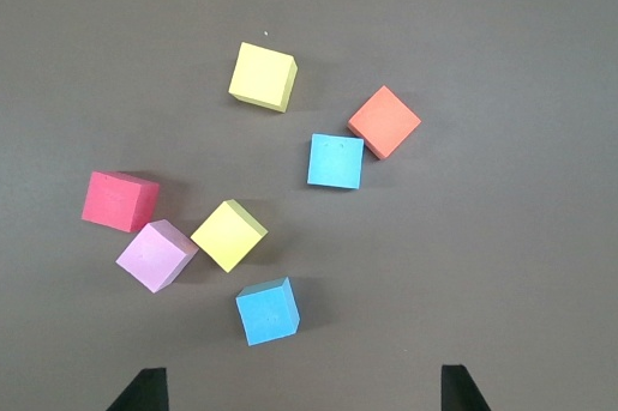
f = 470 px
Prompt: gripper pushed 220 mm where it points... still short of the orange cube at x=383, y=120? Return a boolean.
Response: True

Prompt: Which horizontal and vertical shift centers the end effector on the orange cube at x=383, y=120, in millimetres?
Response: Right by 70 mm; up by 114 mm

